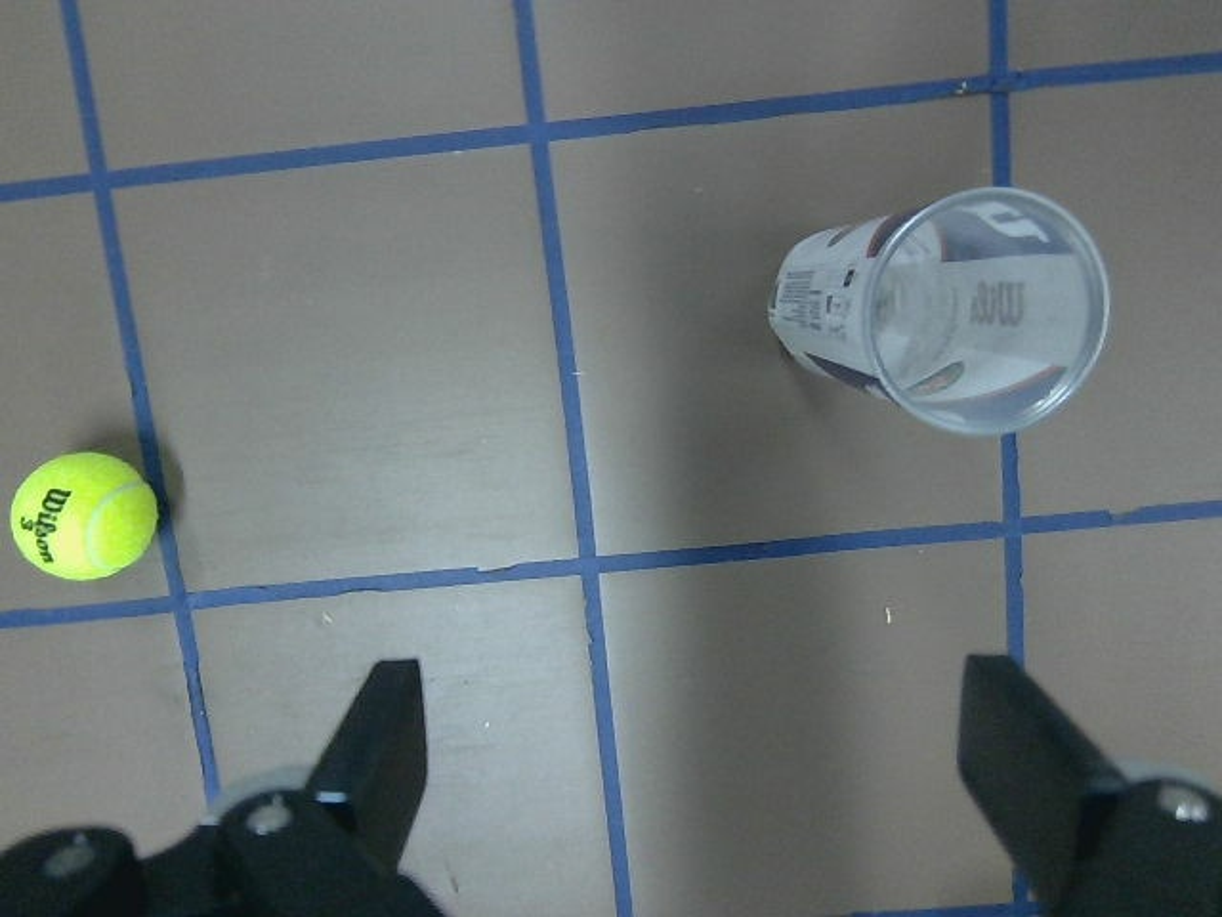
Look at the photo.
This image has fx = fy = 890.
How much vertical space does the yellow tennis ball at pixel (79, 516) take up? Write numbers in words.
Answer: six centimetres
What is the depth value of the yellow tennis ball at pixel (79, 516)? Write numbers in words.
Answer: forty-four centimetres
